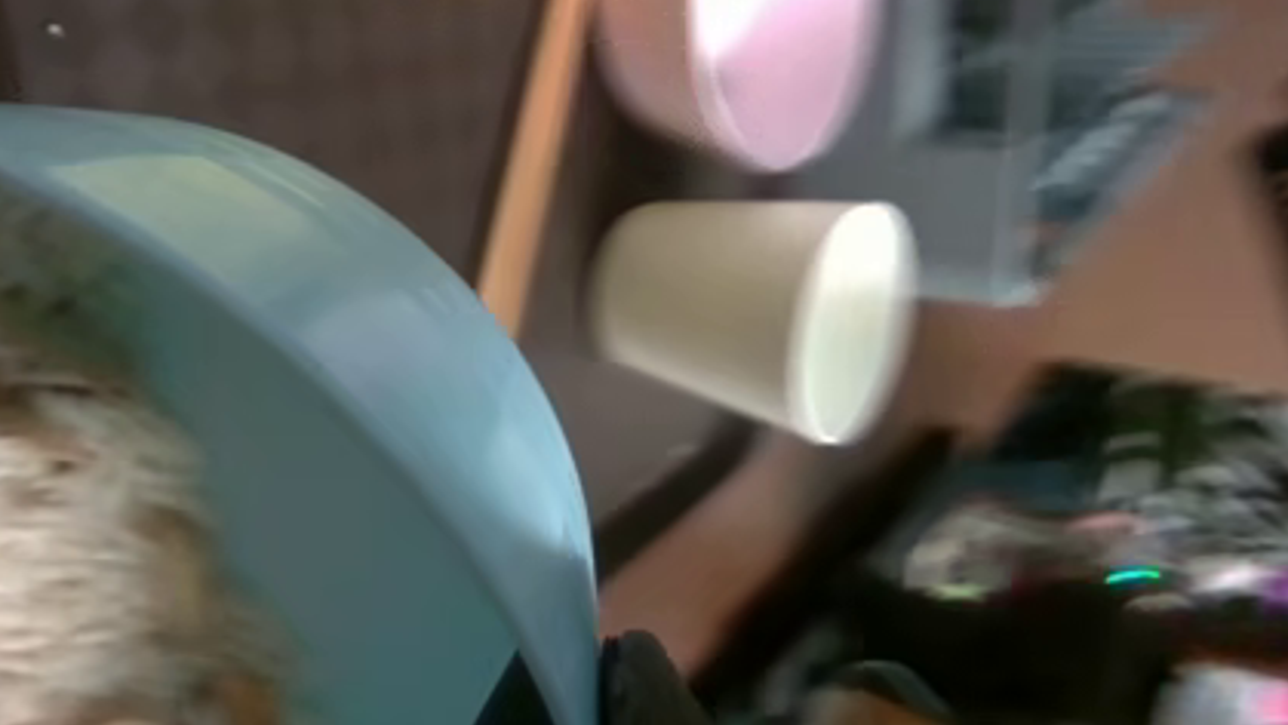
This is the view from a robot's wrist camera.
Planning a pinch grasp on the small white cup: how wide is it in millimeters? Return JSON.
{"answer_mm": 65}
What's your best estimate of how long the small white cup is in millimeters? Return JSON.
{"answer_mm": 105}
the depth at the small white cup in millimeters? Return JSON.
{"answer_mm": 292}
